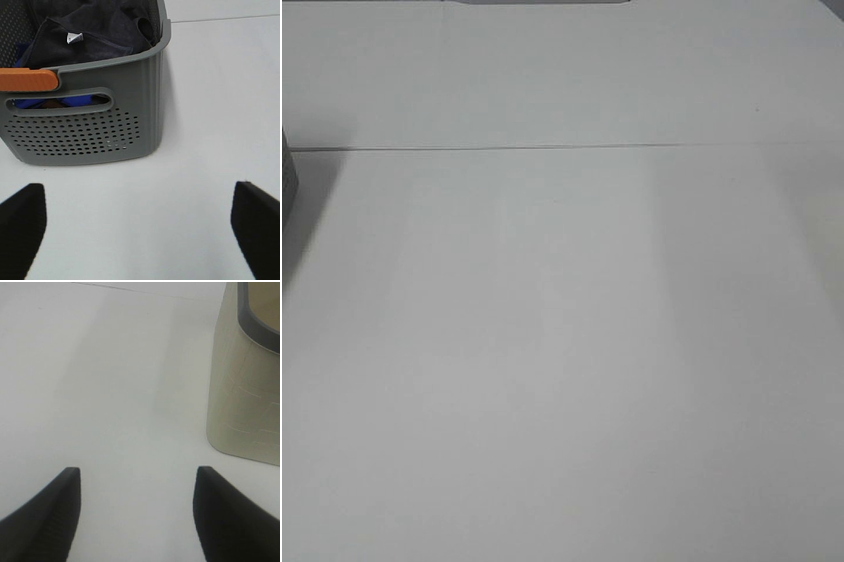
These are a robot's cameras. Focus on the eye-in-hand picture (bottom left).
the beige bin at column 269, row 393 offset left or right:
14 centimetres right
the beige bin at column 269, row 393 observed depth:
31 centimetres
